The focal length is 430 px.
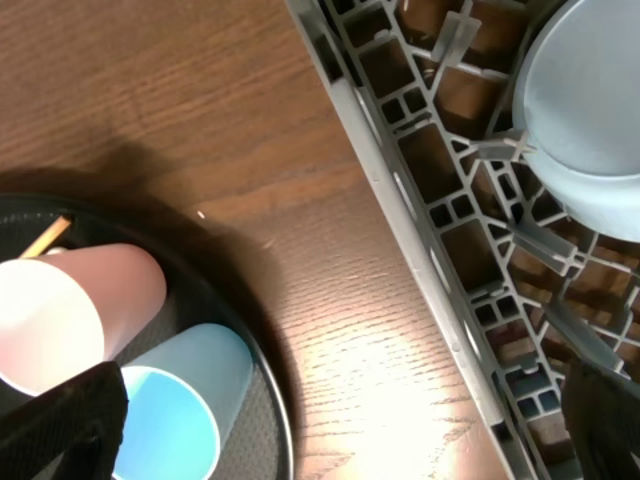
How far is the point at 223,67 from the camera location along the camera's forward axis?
275 mm

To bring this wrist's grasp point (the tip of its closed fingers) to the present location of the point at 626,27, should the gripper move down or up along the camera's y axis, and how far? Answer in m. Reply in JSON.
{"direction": "up", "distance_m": 0.115}

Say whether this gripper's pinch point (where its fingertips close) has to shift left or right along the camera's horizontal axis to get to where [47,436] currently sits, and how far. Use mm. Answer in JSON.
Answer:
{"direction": "left", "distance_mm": 49}

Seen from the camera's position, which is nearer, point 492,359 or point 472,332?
point 472,332

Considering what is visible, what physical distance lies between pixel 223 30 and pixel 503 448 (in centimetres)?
27.6

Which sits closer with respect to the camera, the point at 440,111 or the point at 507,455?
the point at 507,455

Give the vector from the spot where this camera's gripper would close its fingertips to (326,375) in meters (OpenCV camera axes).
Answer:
(0.000, 0.061, 0.210)

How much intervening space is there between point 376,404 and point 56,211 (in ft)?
0.85

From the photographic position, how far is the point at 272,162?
0.922ft

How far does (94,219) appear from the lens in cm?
29.7

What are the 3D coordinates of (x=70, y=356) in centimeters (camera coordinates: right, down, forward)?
(-13.6, 6.4, 24.3)

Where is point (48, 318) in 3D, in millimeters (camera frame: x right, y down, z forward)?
(-145, 42, 238)

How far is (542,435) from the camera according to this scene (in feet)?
0.92

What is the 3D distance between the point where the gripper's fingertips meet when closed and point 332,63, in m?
0.13

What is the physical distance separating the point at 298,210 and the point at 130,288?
111 millimetres

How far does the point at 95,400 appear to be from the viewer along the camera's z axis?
0.279ft

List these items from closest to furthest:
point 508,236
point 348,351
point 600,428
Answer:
point 600,428, point 508,236, point 348,351

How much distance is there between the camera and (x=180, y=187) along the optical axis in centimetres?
29.6

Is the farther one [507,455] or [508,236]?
[508,236]

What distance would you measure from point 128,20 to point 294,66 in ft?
0.37

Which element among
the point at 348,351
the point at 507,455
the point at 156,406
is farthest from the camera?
the point at 348,351

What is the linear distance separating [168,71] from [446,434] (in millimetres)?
307

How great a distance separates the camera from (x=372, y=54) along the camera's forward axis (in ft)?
0.82

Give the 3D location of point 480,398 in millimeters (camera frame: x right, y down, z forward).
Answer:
(69, 68, 181)

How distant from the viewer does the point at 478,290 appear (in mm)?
259

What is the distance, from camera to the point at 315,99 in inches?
10.56

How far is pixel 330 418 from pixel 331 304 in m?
0.09
